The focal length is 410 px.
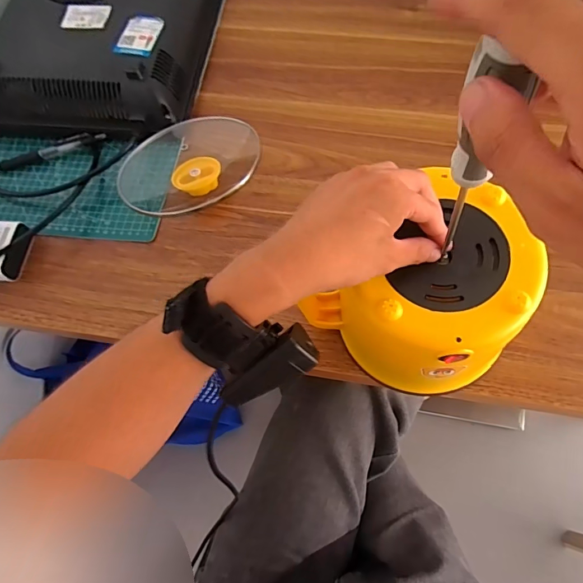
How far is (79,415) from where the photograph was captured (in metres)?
0.24

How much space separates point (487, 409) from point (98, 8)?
3.652 feet

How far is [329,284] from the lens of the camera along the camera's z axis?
0.26 m

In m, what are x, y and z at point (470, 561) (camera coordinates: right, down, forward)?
(0.471, 0.710, 0.991)

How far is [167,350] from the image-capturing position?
0.836 ft

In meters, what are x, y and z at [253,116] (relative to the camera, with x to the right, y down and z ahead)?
(-0.044, -0.218, 0.549)

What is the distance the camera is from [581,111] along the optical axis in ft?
0.38

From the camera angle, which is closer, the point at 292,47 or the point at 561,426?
the point at 292,47

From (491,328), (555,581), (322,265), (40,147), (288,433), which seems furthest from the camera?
(555,581)

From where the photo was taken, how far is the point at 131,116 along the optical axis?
1.751ft

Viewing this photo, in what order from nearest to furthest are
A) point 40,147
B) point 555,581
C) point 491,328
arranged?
point 491,328 → point 40,147 → point 555,581

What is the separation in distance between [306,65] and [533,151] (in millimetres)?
528

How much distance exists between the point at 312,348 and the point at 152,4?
55.2cm

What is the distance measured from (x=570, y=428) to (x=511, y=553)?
35.3 centimetres

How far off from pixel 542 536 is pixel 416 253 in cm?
104.1

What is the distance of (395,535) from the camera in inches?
18.24

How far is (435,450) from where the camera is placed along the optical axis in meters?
1.06

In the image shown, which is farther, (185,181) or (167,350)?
(185,181)

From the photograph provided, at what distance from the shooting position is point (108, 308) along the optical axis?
18.99 inches

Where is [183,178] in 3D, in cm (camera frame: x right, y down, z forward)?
(-11.9, -12.6, 49.9)

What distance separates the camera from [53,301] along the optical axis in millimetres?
491

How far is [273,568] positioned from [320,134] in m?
0.51
